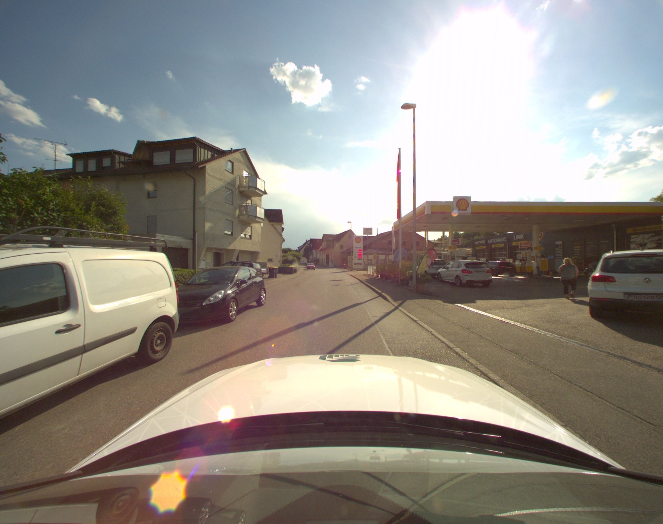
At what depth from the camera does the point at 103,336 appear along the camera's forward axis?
3012 mm

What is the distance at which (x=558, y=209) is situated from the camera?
16967 mm

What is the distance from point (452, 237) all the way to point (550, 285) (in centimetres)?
787

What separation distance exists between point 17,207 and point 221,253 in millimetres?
18029

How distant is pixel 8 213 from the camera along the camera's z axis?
16.9 ft

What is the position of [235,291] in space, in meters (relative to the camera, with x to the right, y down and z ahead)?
(-2.77, 0.85, 6.84)

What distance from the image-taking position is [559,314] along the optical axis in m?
6.64

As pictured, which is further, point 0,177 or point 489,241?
point 489,241

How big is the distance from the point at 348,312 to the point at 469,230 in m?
23.3

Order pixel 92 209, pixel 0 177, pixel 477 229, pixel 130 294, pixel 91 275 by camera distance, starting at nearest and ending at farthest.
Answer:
pixel 91 275 < pixel 130 294 < pixel 0 177 < pixel 92 209 < pixel 477 229

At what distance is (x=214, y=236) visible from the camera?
66.5ft

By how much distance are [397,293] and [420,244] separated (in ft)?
188

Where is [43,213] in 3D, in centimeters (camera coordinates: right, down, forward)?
(-667, -107, 566)

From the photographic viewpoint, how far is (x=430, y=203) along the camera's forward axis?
16.8 metres

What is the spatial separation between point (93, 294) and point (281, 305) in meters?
6.25

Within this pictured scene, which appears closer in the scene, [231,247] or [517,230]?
[231,247]

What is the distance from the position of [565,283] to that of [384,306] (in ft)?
23.7

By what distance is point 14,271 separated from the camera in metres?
2.35

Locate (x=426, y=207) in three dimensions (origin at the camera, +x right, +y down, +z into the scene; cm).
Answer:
(612, -357, 1690)

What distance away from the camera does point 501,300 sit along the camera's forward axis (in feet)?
29.7

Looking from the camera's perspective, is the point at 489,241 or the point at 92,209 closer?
the point at 92,209

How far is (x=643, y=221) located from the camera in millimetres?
18272

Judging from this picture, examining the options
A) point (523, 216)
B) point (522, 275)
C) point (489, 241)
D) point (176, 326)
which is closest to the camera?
point (176, 326)
